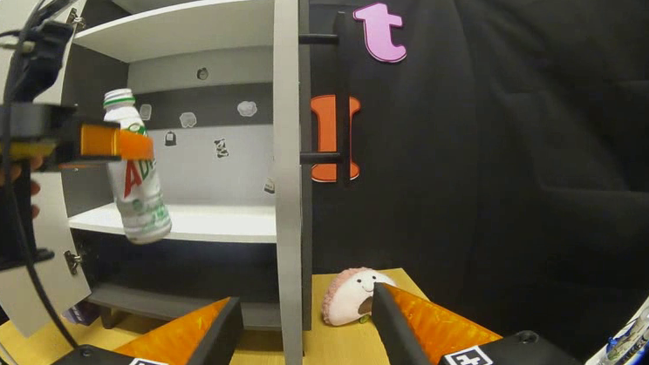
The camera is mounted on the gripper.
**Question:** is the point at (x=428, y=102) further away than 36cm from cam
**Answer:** Yes.

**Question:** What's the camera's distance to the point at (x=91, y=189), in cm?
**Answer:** Around 46cm.

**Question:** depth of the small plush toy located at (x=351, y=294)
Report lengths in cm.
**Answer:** Around 63cm.

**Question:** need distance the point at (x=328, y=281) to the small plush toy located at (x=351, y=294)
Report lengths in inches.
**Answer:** Around 10in.

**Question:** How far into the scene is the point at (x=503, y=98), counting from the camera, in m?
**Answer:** Around 0.79m.

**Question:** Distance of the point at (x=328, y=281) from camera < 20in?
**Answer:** No.

